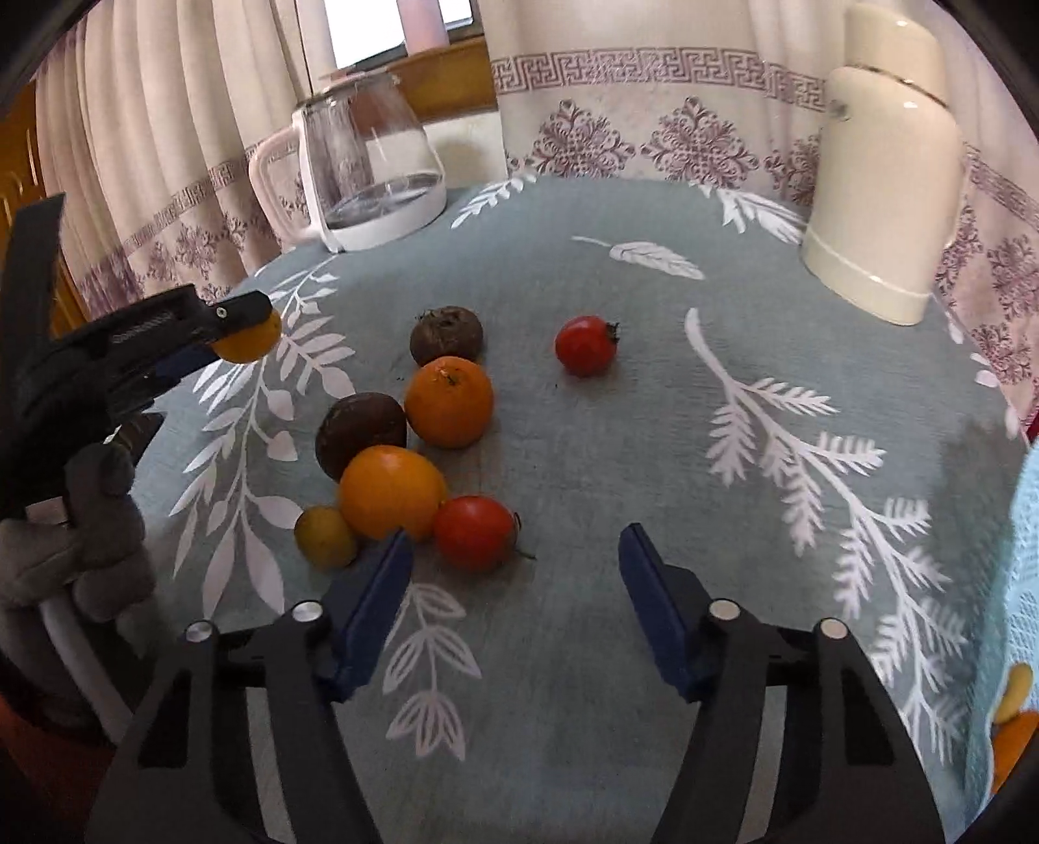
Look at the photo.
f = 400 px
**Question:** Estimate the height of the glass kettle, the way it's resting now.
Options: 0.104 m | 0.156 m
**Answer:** 0.156 m

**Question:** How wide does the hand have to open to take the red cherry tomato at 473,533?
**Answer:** 0.028 m

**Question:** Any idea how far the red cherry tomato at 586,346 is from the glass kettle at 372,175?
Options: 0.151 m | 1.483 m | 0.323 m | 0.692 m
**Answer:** 0.323 m

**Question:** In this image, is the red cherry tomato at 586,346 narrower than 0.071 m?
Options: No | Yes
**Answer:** Yes

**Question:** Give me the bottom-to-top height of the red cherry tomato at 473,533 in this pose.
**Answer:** 0.020 m

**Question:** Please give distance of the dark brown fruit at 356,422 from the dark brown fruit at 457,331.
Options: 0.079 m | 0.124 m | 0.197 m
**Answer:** 0.079 m

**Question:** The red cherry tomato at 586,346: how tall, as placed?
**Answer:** 0.021 m

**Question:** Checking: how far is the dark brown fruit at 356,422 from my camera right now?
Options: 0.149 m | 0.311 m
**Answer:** 0.149 m

